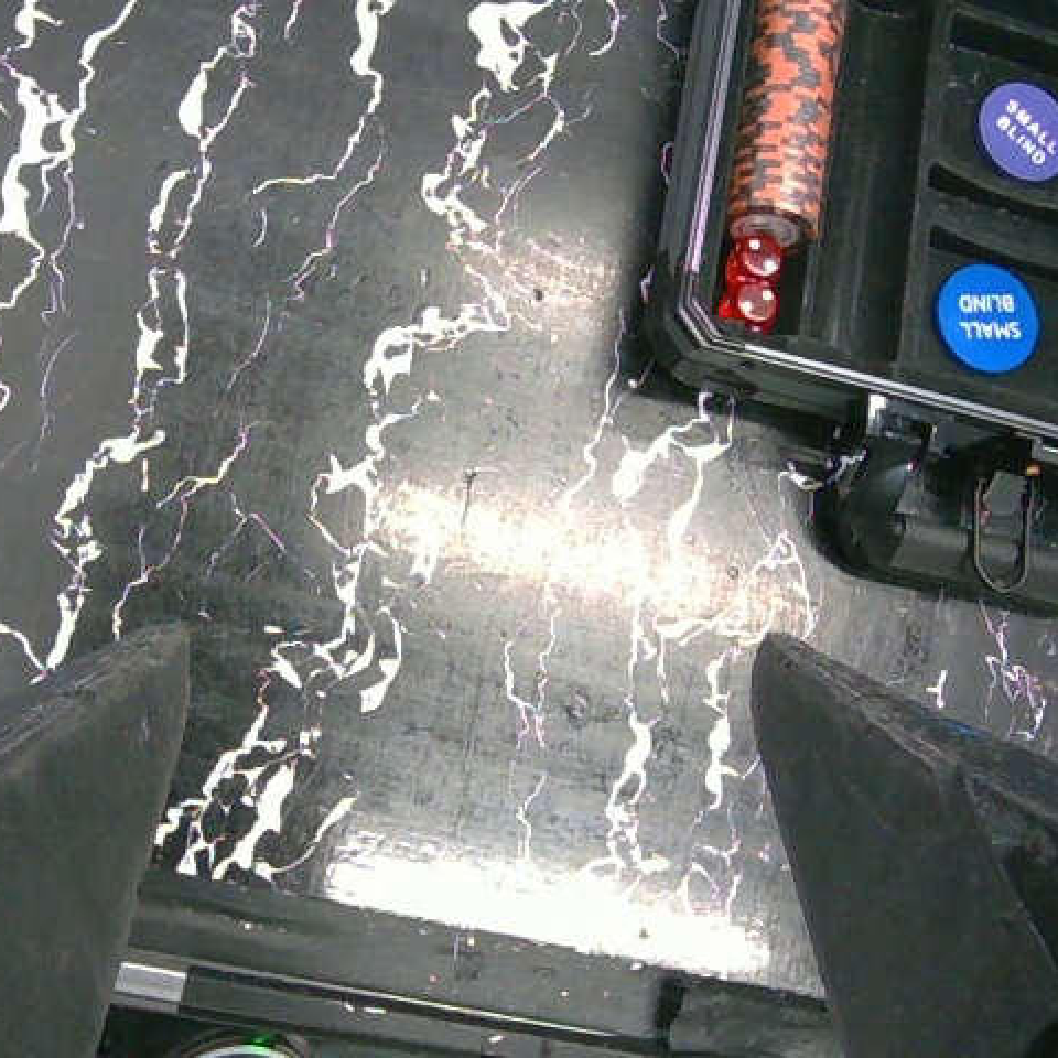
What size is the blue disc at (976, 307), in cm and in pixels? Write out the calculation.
True span ~ 4.8 cm
Edge pixels: (949, 280), (1027, 358)
Span in pixels = sqrt((1027 - 949)**2 + (358 - 280)**2) = 110 px
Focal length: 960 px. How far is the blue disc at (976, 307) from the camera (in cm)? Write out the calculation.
Distance = focal length * true span / span in pixels = 960 * 4.8 / 110 = 41.9 cm
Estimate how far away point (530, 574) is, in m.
0.37
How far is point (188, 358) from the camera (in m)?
0.36
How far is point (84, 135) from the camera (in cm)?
36.4
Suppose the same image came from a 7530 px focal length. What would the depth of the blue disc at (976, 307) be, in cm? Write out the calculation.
Distance = focal length * true span / span in pixels = 7530 * 4.8 / 110 = 328.6 cm
